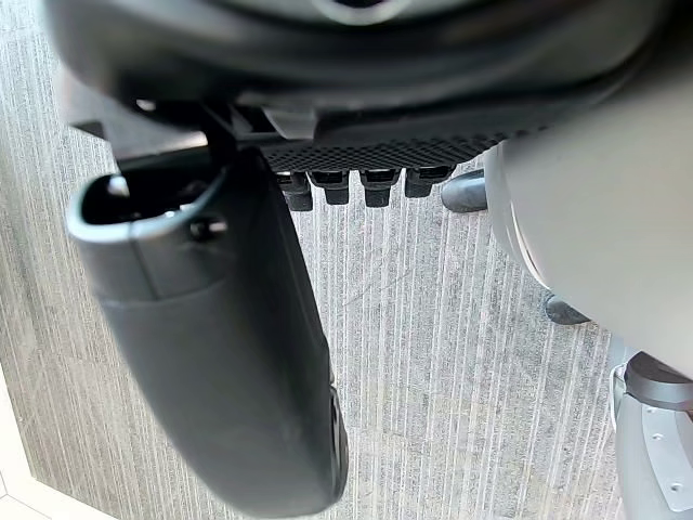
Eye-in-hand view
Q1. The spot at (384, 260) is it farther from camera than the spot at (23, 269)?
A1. no

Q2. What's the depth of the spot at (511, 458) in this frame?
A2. 0.713 m

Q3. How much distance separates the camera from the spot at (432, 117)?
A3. 0.060 m

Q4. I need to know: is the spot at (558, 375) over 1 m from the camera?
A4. no

